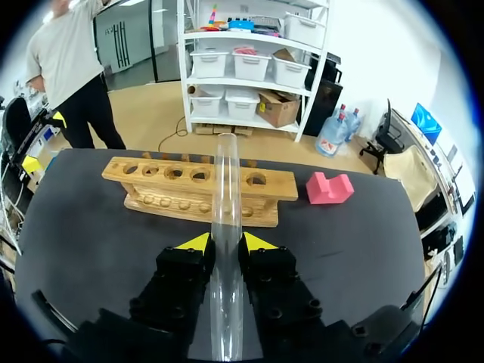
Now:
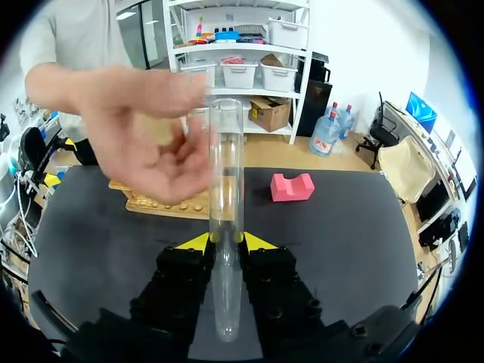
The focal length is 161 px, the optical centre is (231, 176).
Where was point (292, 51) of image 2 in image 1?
[307, 47]
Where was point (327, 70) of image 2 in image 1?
[339, 71]
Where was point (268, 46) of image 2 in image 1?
[283, 40]
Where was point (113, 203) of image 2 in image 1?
[109, 194]
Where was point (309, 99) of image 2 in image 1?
[318, 98]
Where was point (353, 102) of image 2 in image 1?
[361, 106]
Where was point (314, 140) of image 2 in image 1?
[320, 140]
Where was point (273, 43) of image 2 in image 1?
[288, 38]
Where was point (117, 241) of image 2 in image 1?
[113, 248]
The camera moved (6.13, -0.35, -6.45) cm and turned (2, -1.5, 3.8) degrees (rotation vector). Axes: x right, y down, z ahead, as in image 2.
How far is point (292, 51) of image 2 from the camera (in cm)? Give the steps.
Same point in image 1: (307, 47)
Lens distortion: too large to triangulate
Estimated depth ~ 90.3 cm
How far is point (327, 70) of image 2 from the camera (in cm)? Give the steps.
Same point in image 1: (339, 71)
Lens distortion: too large to triangulate
Estimated depth ~ 118.5 cm
